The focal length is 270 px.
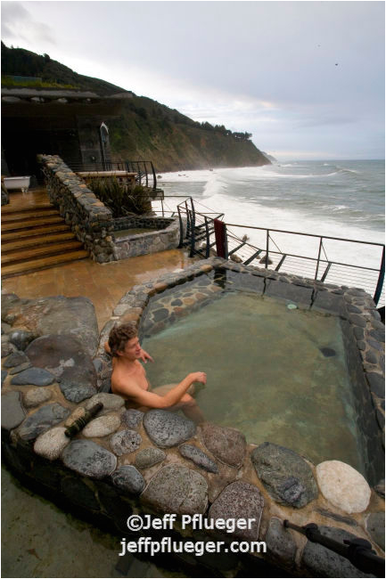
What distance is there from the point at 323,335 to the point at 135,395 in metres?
2.83

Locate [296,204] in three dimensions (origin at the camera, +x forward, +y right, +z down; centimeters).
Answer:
(2939, 1119, -921)

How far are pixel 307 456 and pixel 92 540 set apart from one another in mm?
1828

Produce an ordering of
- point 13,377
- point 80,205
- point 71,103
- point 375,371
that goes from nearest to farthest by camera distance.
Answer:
point 13,377 → point 375,371 → point 80,205 → point 71,103

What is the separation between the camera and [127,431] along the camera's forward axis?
2.04m

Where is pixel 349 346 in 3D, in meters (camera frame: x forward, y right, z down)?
(3.60, 2.08, 0.75)

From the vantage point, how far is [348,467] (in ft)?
6.27

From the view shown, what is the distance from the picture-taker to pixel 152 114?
7062 cm

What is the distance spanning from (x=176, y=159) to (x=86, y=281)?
235 feet

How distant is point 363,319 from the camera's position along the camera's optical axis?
391cm

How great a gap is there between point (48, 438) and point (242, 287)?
12.9 ft

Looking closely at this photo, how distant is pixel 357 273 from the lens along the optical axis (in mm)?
12297

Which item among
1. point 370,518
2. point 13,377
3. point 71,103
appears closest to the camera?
point 370,518

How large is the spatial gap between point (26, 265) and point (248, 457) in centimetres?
624

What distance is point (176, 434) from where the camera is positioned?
2.03 metres

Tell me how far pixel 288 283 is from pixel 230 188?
37.6m

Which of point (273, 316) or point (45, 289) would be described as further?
point (45, 289)

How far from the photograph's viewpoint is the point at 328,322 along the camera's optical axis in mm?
4160

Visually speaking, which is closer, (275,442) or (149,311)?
(275,442)

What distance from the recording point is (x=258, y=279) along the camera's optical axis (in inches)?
210

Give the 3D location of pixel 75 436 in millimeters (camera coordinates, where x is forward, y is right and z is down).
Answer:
(1993, -864, 1076)

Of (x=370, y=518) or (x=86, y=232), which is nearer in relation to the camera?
(x=370, y=518)

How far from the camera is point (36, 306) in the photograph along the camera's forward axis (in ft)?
13.0
